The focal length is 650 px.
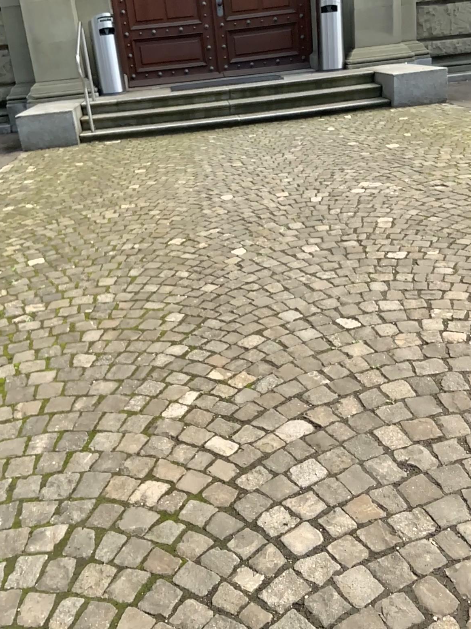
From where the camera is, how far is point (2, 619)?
1553mm

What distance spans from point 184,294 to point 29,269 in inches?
42.9

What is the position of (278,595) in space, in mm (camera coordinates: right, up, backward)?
(100, -641, -1527)

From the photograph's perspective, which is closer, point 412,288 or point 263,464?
point 263,464

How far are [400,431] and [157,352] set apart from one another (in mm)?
1064

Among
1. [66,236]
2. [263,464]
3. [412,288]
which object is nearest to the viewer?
[263,464]

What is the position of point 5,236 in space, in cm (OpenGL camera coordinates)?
(-156, 53, -439)

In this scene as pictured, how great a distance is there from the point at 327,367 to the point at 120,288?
1.33m

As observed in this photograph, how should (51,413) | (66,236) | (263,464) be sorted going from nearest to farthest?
(263,464) < (51,413) < (66,236)

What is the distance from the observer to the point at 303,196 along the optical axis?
14.8 feet

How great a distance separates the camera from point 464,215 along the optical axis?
151 inches

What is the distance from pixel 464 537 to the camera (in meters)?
1.63

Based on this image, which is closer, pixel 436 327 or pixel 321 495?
pixel 321 495

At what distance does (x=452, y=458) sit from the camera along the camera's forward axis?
1890 millimetres

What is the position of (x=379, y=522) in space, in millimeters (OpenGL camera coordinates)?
(369, -532, -1698)

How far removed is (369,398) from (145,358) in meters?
0.92

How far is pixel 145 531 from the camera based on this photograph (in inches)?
68.7

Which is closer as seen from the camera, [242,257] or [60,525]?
[60,525]

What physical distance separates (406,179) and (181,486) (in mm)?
3460

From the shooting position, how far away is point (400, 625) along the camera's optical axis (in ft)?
4.69

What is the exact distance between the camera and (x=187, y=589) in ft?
5.14

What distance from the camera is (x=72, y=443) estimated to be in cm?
214

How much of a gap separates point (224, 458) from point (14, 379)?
1.03 m
